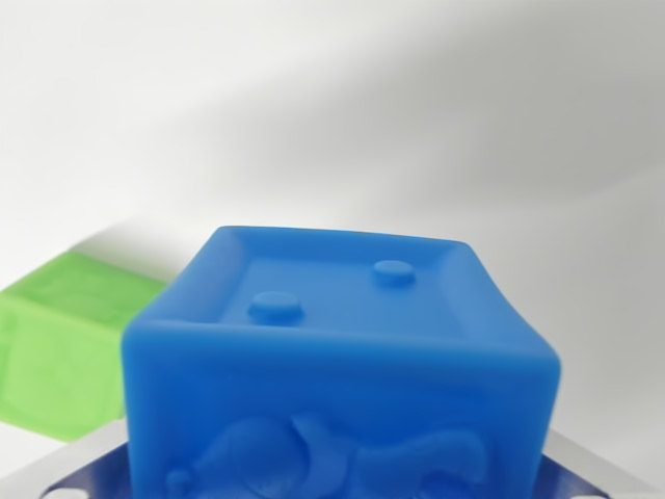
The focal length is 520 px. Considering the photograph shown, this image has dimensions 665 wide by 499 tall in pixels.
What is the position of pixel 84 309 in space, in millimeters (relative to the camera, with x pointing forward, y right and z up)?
(204, -99, -22)

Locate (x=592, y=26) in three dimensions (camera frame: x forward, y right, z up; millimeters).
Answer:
(211, 100, 90)

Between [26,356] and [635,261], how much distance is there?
0.848 feet

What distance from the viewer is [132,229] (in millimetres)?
239

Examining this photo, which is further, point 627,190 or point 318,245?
point 627,190

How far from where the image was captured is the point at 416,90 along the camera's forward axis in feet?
0.720

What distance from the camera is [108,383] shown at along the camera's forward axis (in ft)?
0.672

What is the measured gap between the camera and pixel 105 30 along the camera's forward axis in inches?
8.43

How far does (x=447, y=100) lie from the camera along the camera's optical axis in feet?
0.723

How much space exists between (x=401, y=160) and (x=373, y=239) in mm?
131

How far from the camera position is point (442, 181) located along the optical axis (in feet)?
0.757

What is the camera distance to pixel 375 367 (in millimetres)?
69

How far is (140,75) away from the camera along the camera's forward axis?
0.219m

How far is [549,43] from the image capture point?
0.213 meters

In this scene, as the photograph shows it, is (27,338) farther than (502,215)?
No

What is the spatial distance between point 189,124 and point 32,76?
0.218 ft

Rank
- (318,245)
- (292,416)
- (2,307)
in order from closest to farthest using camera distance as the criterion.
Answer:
(292,416)
(318,245)
(2,307)

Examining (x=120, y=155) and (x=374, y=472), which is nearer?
(x=374, y=472)

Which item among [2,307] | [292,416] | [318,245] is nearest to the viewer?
[292,416]

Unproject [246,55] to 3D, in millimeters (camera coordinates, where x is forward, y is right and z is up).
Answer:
(216, -38, 80)

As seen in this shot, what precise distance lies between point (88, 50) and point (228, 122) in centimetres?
6.2

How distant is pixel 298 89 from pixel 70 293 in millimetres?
124
